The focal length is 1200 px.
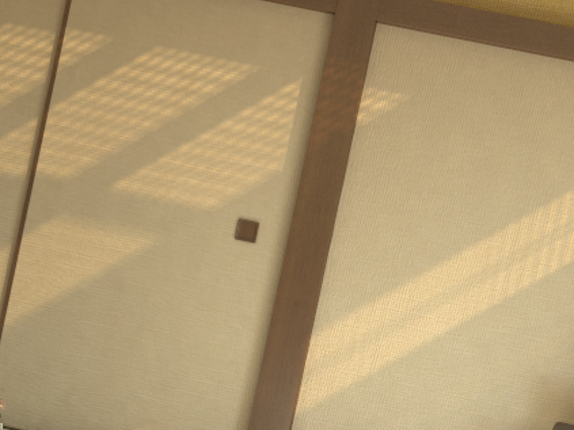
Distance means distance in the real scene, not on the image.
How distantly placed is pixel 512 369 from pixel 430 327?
42cm

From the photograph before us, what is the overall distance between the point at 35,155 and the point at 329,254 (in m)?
1.49

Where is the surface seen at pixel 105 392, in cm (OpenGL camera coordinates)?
(-86, -85, -581)

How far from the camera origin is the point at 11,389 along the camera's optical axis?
5.89 m

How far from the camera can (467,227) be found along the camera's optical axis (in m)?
5.55

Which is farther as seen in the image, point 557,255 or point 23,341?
point 23,341

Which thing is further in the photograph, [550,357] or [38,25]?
[38,25]

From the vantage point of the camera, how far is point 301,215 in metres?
5.61

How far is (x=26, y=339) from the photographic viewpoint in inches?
232

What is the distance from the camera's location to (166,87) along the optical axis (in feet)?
19.1

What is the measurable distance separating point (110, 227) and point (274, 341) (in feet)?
3.18

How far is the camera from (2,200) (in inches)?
235

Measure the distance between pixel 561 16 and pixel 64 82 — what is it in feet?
7.79

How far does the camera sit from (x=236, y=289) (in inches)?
225

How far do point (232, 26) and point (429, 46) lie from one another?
939 millimetres

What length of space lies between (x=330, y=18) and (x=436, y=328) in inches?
60.7

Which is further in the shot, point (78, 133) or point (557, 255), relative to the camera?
point (78, 133)

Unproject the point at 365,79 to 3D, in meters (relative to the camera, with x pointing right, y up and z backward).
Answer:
(0.37, 0.64, -5.66)

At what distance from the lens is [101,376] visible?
229 inches

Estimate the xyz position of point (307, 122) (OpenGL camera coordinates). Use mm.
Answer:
(99, 433, -5710)

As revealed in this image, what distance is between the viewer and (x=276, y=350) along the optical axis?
560cm
